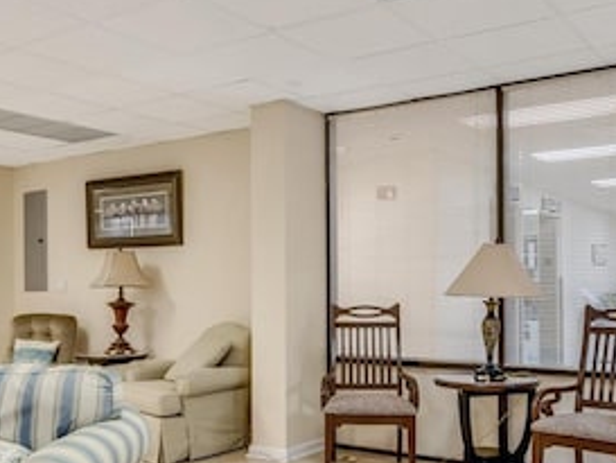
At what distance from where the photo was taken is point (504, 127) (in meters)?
5.12

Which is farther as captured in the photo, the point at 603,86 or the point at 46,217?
the point at 46,217

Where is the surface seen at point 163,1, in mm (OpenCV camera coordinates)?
(-695, -1088, 3499)

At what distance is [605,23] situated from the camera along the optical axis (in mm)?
3964

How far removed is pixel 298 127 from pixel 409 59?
129 centimetres

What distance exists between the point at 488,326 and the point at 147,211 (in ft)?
11.4

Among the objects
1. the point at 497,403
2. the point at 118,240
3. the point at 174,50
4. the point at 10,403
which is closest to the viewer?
the point at 10,403

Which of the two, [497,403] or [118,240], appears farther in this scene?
[118,240]

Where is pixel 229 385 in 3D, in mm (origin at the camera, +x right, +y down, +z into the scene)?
(-626, 1214, 5550)

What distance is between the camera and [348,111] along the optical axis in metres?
5.80

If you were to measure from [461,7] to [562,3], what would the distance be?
19.3 inches

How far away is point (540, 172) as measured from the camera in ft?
16.4

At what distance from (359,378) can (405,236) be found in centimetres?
113

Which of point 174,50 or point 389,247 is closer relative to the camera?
point 174,50

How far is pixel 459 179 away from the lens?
529cm

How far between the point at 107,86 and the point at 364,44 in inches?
72.4

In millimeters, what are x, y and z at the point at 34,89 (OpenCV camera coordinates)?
(-1877, -963, 4948)

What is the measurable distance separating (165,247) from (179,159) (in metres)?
0.82

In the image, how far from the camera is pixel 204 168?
21.2ft

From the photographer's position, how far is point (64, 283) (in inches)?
293

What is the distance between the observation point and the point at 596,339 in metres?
4.49

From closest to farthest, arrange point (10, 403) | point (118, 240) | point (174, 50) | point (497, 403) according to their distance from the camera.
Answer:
1. point (10, 403)
2. point (174, 50)
3. point (497, 403)
4. point (118, 240)

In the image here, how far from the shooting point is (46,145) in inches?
269
